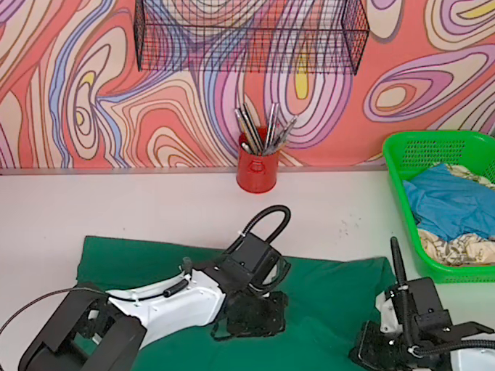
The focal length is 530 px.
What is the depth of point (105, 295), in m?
0.559
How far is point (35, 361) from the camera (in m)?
0.542
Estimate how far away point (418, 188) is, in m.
1.118
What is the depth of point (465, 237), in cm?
104.8
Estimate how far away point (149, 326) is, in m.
0.576
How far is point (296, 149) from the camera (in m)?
1.249
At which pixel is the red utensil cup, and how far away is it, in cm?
(256, 173), 116.3 cm
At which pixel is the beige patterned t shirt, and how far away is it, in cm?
(462, 250), 104.3 cm
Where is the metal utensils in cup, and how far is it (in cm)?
(260, 140), 117.6 cm
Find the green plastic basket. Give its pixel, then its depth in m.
(470, 208), 1.087 m
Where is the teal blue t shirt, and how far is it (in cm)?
(445, 203), 111.0 cm
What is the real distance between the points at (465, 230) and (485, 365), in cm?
54.5
